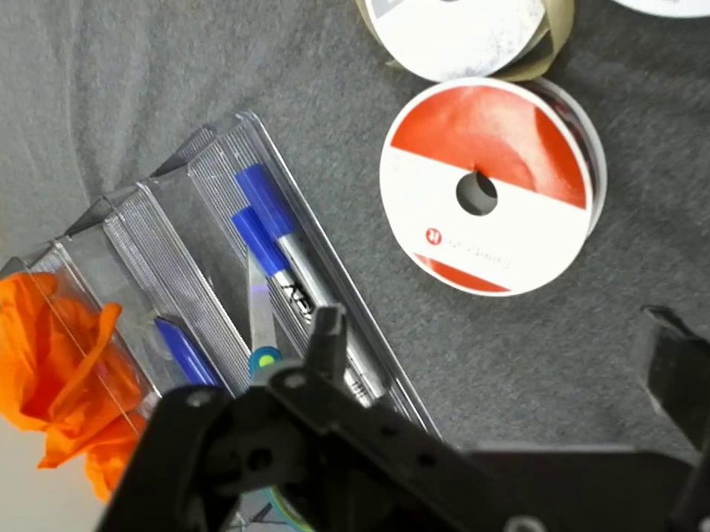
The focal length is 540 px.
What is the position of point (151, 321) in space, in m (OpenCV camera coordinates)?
(-0.148, 0.041, 0.410)

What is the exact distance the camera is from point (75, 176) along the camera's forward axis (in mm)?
500

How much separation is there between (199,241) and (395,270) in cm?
14.7

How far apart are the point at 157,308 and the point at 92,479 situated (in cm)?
14.7

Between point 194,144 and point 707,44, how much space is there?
0.941 ft

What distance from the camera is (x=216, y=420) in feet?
0.33

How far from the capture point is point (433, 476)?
8.0cm

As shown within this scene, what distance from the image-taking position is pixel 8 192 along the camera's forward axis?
23.73 inches

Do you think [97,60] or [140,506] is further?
[97,60]

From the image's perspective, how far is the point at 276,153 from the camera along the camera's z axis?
33.3 centimetres

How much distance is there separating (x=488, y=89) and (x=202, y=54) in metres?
0.20

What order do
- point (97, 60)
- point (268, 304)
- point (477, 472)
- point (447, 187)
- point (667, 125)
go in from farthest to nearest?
point (97, 60)
point (268, 304)
point (447, 187)
point (667, 125)
point (477, 472)

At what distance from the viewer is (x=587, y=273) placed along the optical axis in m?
0.25

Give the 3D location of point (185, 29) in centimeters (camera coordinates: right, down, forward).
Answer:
(-10.4, -14.5, 34.3)

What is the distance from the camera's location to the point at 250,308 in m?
0.36

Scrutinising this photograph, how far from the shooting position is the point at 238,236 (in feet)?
1.22

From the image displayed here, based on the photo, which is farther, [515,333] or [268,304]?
[268,304]

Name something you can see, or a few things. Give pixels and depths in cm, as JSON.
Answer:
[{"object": "round red-and-white ribbon spool", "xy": [510, 209], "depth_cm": 23.1}]
